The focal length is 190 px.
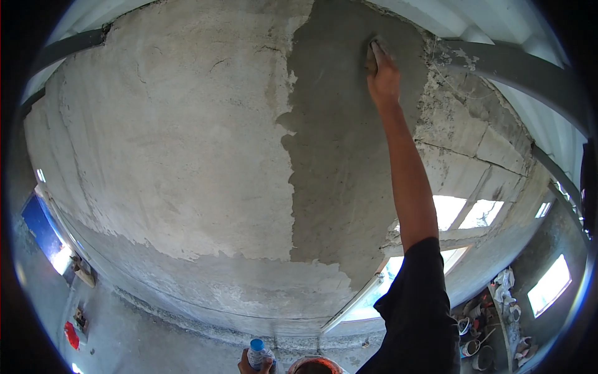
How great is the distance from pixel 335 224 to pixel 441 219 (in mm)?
661

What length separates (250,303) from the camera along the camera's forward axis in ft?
3.72

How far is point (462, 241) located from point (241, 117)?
1.27 metres

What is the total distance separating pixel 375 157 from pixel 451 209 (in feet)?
2.79

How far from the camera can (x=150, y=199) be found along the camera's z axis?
59.9 cm

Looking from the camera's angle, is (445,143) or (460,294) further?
(460,294)

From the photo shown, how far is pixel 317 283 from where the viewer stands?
953 mm

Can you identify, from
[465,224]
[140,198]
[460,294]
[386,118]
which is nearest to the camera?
[386,118]

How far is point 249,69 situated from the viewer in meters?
0.38

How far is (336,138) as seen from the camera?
19.15 inches

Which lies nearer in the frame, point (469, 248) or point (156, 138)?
point (156, 138)

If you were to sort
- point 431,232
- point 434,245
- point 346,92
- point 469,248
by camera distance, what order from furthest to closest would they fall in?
point 469,248 > point 346,92 > point 431,232 > point 434,245

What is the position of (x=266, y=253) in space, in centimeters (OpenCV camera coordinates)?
(-15.6, 28.8, 78.8)

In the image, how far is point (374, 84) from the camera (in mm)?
318

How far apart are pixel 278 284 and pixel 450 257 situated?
122.9 centimetres

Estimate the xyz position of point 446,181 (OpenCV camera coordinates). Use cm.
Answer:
(55.2, -1.9, 58.5)

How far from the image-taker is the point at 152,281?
1.08m

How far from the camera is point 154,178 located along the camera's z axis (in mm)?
543

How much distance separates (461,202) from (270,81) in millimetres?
1268

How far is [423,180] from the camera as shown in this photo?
28.4 cm

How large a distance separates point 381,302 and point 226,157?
52.1cm

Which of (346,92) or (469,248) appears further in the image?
(469,248)

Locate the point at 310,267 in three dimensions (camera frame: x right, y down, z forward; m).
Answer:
(0.038, 0.382, 0.850)
